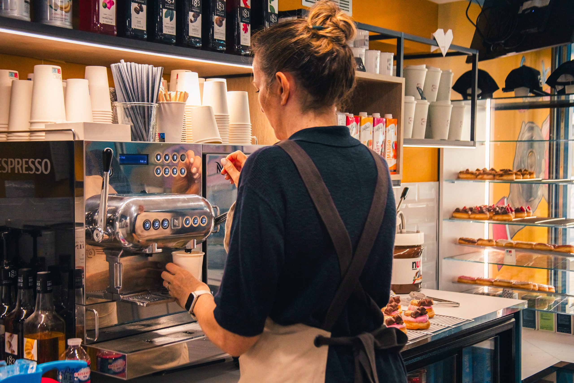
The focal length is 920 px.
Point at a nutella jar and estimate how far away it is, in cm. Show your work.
Pixel: (407, 262)
Edges: (404, 293), (410, 231)
Apparent span = √((410 - 404)² + (293 - 231)²) = 62 px
Actual span ≈ 25.4 cm
Depth = focal length × actual span / apparent span = 920 × 25.4 / 62 = 376.9 cm
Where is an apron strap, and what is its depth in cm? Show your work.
Pixel: (341, 231)
Edges: (294, 142), (379, 324)
Apparent span = √((379 - 294)² + (324 - 142)²) = 201 px
Actual span ≈ 48.5 cm
Depth = focal length × actual span / apparent span = 920 × 48.5 / 201 = 222.0 cm
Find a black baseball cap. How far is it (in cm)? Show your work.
Pixel: (481, 84)
Edges: (452, 85), (497, 85)
Apparent span = 497 - 452 = 45 px
Actual span ≈ 22.5 cm
Depth = focal length × actual span / apparent span = 920 × 22.5 / 45 = 460.0 cm
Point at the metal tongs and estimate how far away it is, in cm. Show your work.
Pixel: (434, 300)
Edges: (409, 293), (458, 306)
Apparent span = √((458 - 409)² + (306 - 293)²) = 51 px
Actual span ≈ 19.9 cm
Depth = focal length × actual span / apparent span = 920 × 19.9 / 51 = 359.0 cm
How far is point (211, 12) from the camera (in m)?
2.951
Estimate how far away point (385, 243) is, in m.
2.288
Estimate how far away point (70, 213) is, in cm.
251.5
